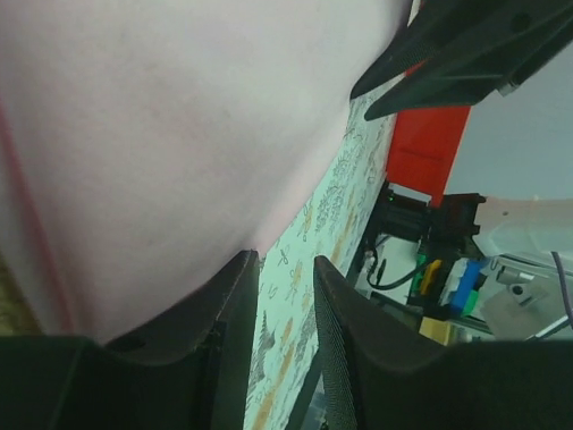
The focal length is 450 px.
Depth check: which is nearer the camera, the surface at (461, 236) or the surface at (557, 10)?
The surface at (557, 10), it seems.
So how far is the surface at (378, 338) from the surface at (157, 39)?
Roughly 65 mm in a straight line.
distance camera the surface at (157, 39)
About 77 mm.
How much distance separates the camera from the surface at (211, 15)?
92 mm or so.
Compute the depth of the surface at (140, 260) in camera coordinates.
92 mm, roughly.
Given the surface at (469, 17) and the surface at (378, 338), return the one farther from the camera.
The surface at (469, 17) is deeper.
